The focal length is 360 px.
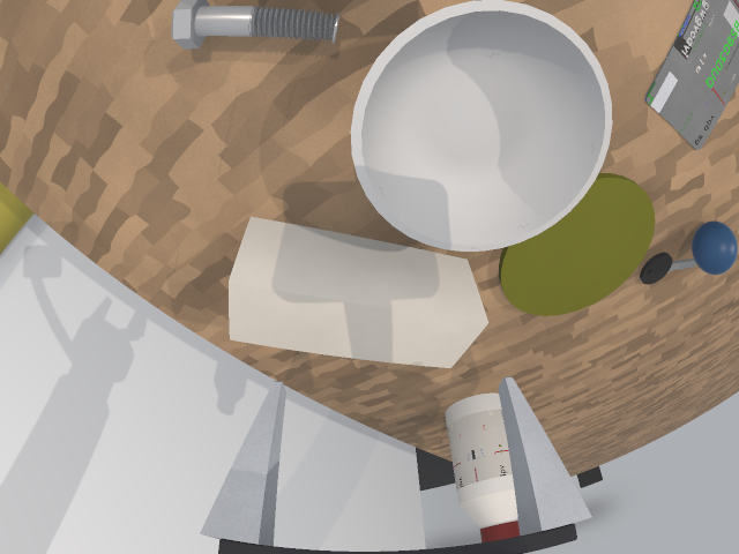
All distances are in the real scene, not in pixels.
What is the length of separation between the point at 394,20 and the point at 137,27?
0.281ft

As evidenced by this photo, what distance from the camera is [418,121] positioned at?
0.368ft

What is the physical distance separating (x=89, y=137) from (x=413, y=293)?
0.485ft

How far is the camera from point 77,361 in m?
0.354

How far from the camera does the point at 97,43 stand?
0.266 feet

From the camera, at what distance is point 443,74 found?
0.100m

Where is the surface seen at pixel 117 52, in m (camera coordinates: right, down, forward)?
(-0.088, -0.079, 0.086)

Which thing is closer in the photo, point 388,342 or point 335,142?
point 335,142

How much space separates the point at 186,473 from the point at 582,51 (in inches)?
23.09

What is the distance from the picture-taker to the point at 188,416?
1.549ft

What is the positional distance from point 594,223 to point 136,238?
0.216m

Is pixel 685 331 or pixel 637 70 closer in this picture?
pixel 637 70

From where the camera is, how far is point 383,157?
111mm

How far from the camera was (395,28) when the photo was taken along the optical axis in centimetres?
9.3

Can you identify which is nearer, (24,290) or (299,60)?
(299,60)

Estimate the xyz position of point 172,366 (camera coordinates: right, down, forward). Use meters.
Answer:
(-0.308, 0.140, 0.490)

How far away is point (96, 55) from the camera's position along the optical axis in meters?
0.084
